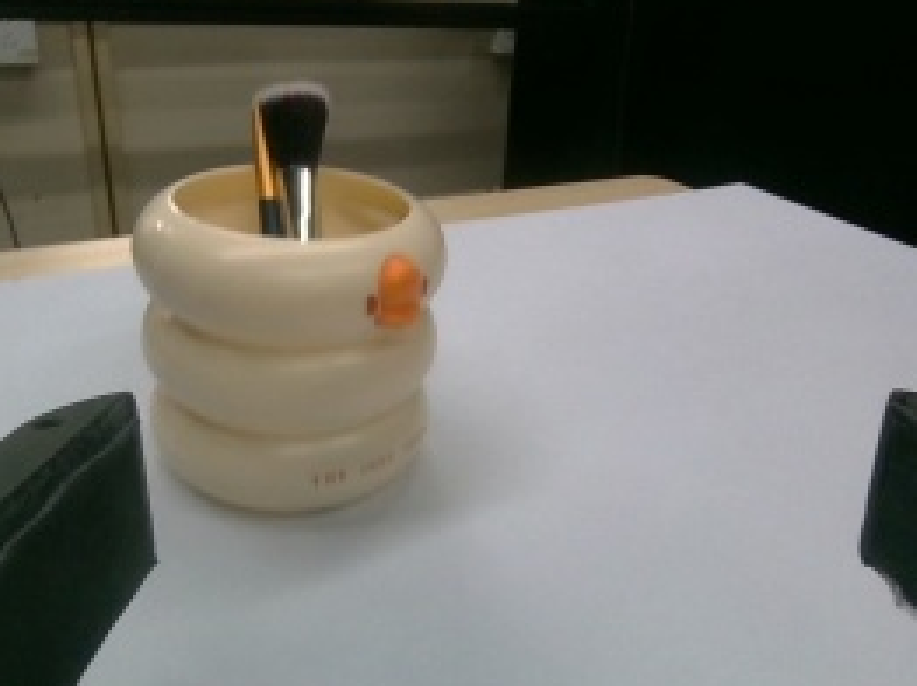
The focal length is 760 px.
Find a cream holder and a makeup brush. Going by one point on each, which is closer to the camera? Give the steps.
Cream holder: pixel (288, 330), depth ~ 22.2 cm
Makeup brush: pixel (288, 99), depth ~ 27.0 cm
Depths: 22.2 < 27.0
Closer to the camera: cream holder
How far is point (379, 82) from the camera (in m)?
1.702
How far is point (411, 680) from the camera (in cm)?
21.1
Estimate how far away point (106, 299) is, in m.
0.390
